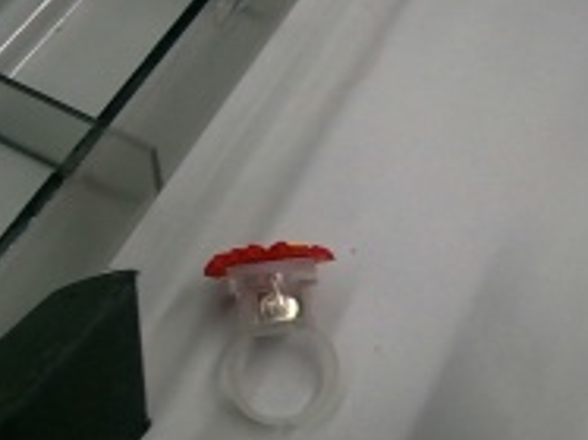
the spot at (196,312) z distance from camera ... 14 cm.
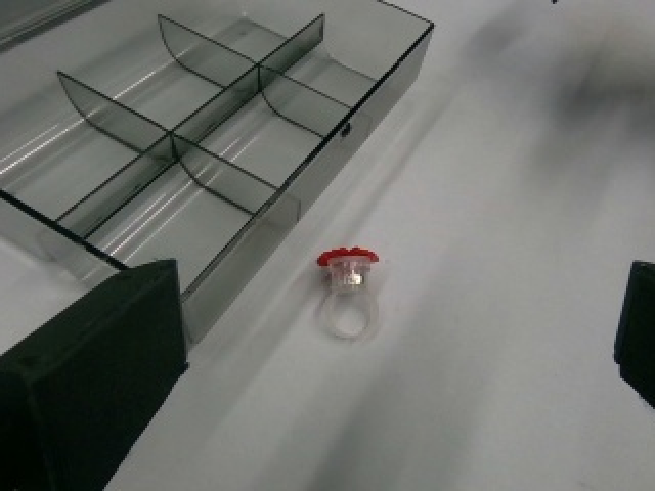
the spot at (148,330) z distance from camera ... 7 cm.
